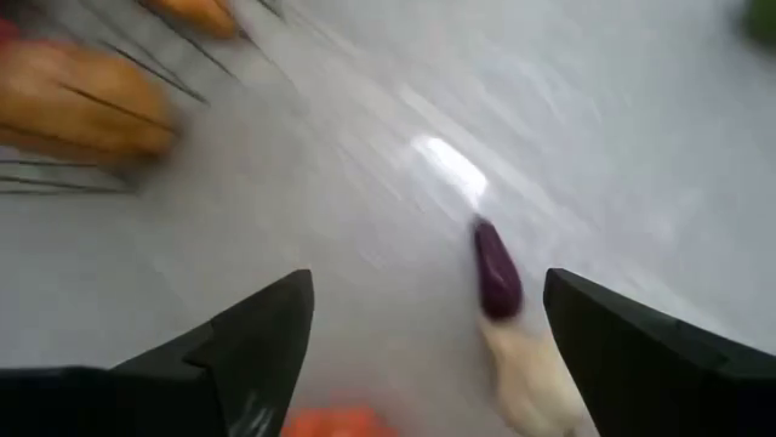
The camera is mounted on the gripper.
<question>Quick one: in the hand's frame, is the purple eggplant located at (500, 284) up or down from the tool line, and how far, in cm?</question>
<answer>Down 5.4 centimetres</answer>
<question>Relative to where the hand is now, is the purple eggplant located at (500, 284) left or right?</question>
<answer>Right</answer>
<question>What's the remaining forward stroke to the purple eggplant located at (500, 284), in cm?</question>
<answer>9.7 centimetres</answer>
